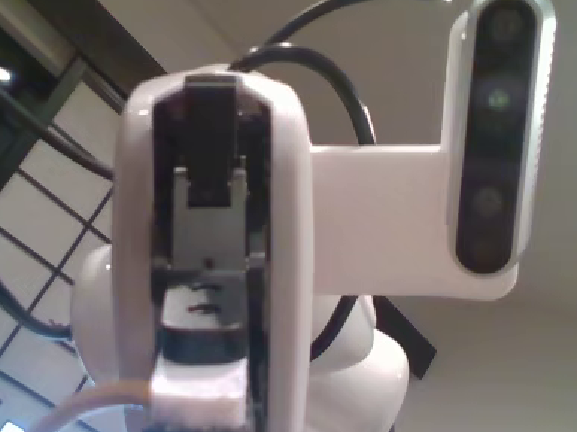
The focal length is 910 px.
- How far does the camera sit from pixel (373, 52)?
[A] 3.15 meters
[B] 1.82 meters
[C] 9.46 meters
[D] 5.46 meters
- [A] 3.15 meters
- What is the depth value of pixel (17, 191)?
[A] 3.60 meters
[B] 2.15 meters
- [A] 3.60 meters
- What's the camera depth reading for pixel (172, 40)?
[A] 3.57 meters
[B] 7.03 meters
[C] 13.87 meters
- [A] 3.57 meters
- Any idea how far pixel (172, 40) is from pixel (17, 191)?
[A] 0.37 meters
[B] 0.25 meters
[C] 0.57 meters
[D] 0.86 meters
- [D] 0.86 meters
- Give me the range from the camera to pixel (67, 180).
[A] 3.75 meters
[B] 6.85 meters
[C] 12.48 meters
- [A] 3.75 meters
- In the actual world, pixel (46, 90) is how far from pixel (540, 248)?
[A] 2.09 meters
[B] 1.15 meters
[C] 0.63 meters
[D] 3.80 meters
- [A] 2.09 meters
- Tell me the distance from the viewpoint to pixel (46, 90).
[A] 5.33 meters
[B] 3.71 meters
- [B] 3.71 meters
